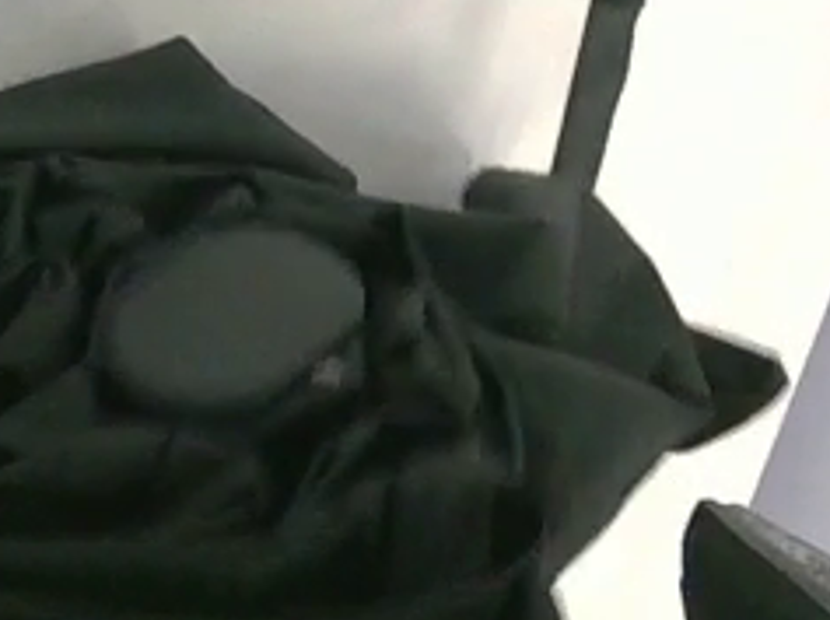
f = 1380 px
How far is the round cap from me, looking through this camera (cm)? approx. 11.2 cm
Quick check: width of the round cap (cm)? approx. 2.1 cm
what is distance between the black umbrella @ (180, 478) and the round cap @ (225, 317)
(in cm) approx. 1.5 cm
